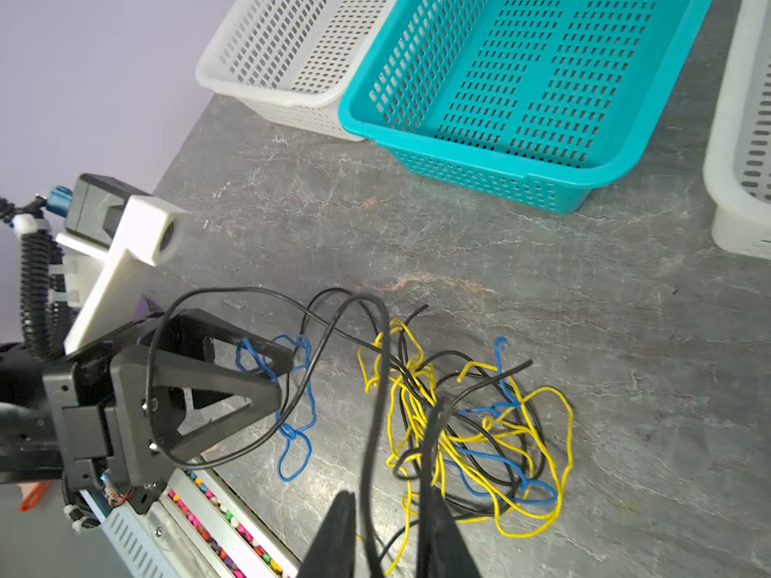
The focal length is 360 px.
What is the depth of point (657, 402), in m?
0.277
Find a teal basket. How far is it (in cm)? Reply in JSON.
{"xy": [510, 96], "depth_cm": 40.4}
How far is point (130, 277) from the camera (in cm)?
20.0
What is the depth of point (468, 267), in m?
0.365
